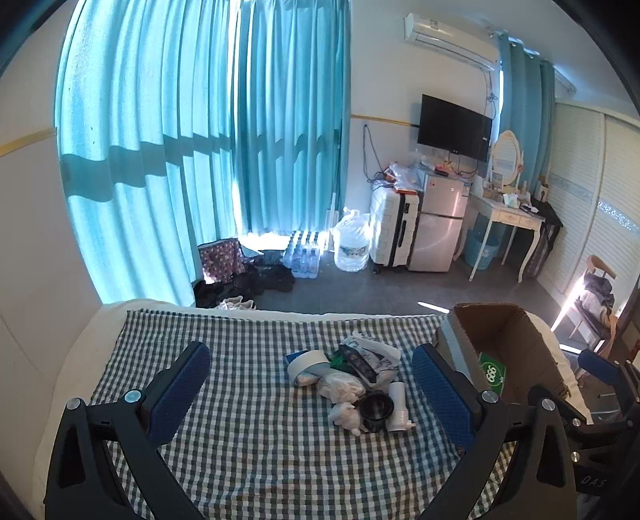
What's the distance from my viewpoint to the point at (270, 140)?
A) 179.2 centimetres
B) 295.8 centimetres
A
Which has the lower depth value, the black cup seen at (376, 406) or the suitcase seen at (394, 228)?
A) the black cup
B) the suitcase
A
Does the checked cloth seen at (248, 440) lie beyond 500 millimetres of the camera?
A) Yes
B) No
B
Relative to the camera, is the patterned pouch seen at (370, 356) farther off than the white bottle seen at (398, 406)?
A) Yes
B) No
A
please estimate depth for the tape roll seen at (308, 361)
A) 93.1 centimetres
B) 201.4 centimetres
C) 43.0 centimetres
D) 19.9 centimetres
C
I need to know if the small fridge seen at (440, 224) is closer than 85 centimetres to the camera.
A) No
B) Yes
A
